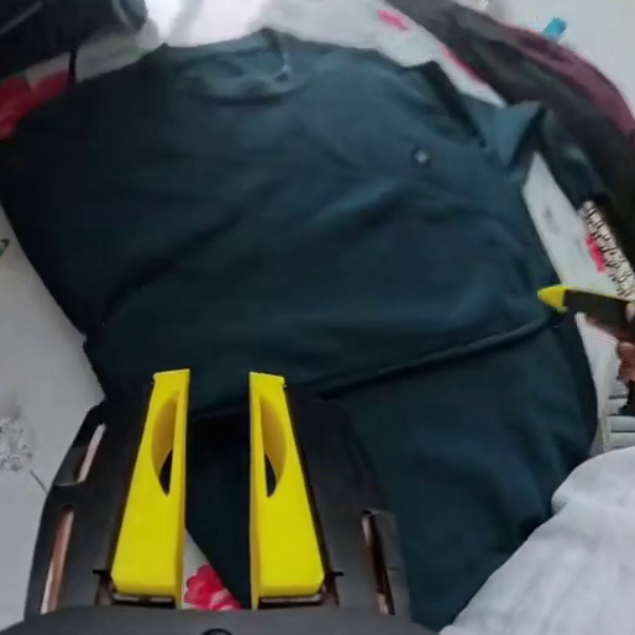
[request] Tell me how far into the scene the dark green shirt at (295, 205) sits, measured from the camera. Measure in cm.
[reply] 23.5
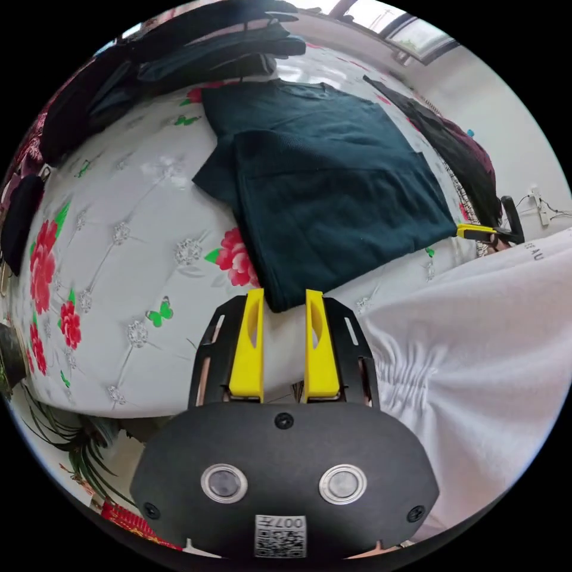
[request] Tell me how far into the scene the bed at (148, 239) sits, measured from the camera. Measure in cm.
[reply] 15.0
